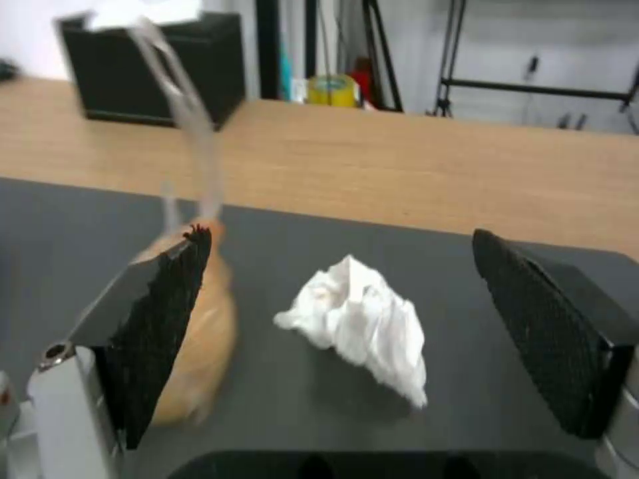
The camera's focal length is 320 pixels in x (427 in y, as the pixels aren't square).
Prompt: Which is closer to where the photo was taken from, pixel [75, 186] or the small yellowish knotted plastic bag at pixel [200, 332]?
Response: small yellowish knotted plastic bag at pixel [200, 332]

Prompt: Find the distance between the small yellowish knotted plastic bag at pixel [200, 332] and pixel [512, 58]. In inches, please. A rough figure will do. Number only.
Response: 114

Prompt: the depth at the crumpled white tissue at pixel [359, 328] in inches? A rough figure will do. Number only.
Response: 7

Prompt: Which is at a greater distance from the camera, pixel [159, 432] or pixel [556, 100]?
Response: pixel [556, 100]

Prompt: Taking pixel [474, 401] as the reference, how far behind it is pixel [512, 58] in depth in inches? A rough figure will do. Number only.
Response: 87

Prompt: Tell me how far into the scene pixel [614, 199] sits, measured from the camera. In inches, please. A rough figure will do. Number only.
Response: 14

